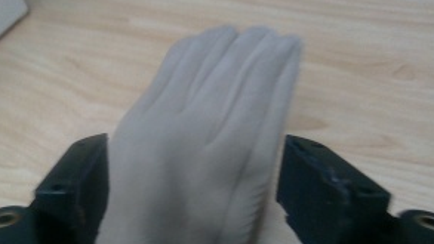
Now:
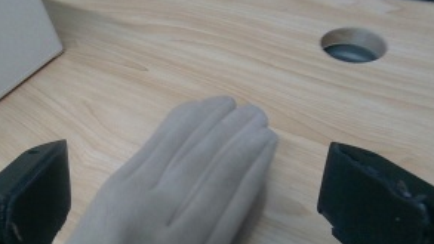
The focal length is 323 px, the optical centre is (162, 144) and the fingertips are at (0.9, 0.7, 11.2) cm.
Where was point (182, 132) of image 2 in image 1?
[192, 60]
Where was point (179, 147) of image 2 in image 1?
[197, 71]
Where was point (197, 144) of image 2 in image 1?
[217, 64]
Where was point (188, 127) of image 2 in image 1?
[199, 55]
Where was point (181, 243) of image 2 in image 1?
[227, 156]
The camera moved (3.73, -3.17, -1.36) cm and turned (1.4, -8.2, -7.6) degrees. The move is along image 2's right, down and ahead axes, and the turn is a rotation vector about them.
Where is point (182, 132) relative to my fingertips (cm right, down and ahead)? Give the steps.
In image 1: (192, 60)
Lens distortion: small
With the camera's turn undone = (192, 60) rotated by (-1.4, 8.2, 7.6) degrees = (250, 74)
Parallax in x = 250 - 182 = 68 px
Pixels from centre = 250 - 162 = 88 px
Depth = (focal length · move right - pixels from centre · move ahead) / parallax = (323 · 3.73 - 88 · (-1.36)) / 68 = (1204.79 - (-119.68)) / 68 = 1324.47 / 68 = 19.5 cm
Right of the camera = (x - centre x) · depth / focal length = (182 - 162) · 19.5 / 323 = 1.2 cm
Down from the camera = (y - centre y) · depth / focal length = (132 - 144) · 19.5 / 323 = -0.7 cm
Offset = (right, down, depth) - fingertips = (1.2, -0.7, 19.5) - (0.9, 0.7, 11.2) = (0.3, -1.4, 8.3) cm
Between the fingers? no
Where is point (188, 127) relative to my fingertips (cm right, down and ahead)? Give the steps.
In image 1: (199, 55)
Lens distortion: small
With the camera's turn undone = (199, 55) rotated by (-1.4, 8.2, 7.6) degrees = (258, 70)
Parallax in x = 258 - 188 = 70 px
Pixels from centre = 258 - 162 = 96 px
Depth = (focal length · move right - pixels from centre · move ahead) / parallax = (323 · 3.73 - 96 · (-1.36)) / 70 = (1204.79 - (-130.56)) / 70 = 1335.35 / 70 = 19.1 cm
Right of the camera = (x - centre x) · depth / focal length = (188 - 162) · 19.1 / 323 = 1.5 cm
Down from the camera = (y - centre y) · depth / focal length = (127 - 144) · 19.1 / 323 = -1.0 cm
Offset = (right, down, depth) - fingertips = (1.5, -1.0, 19.1) - (0.9, 0.7, 11.2) = (0.6, -1.7, 7.9) cm
Between the fingers? no
